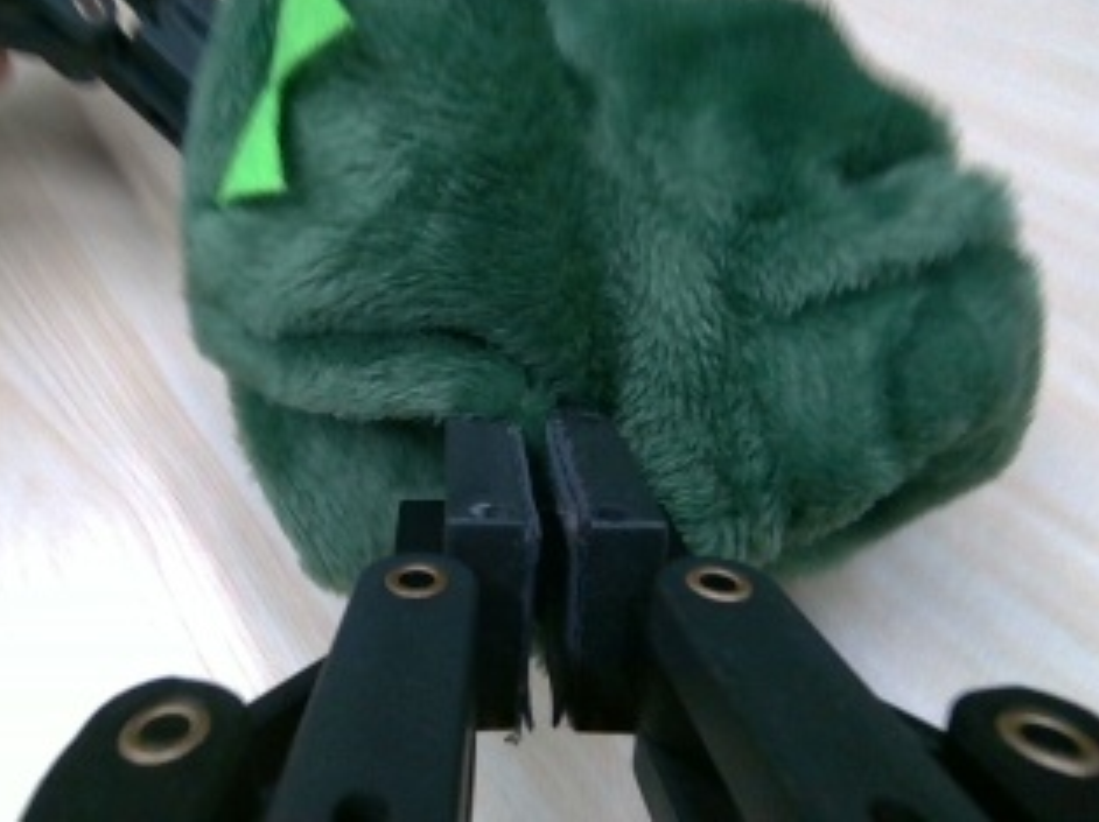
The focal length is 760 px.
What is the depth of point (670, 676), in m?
0.063
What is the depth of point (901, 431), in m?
0.107
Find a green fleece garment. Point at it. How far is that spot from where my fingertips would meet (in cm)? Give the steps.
Where the fingertips would meet: at (507, 446), depth ≈ 11.2 cm
Green fleece garment: at (621, 215), depth ≈ 11.2 cm
Forward = object depth − fingertip depth = 11.2 − 11.2 = 0.0 cm
Right of the fingertips ≈ 1.7 cm
Down from the fingertips ≈ -3.4 cm
Total distance = √(forward² + right² + down²) = √(0.0² + 1.7² + (-3.4)²) = 3.8 cm
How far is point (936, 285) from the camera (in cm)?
10.7
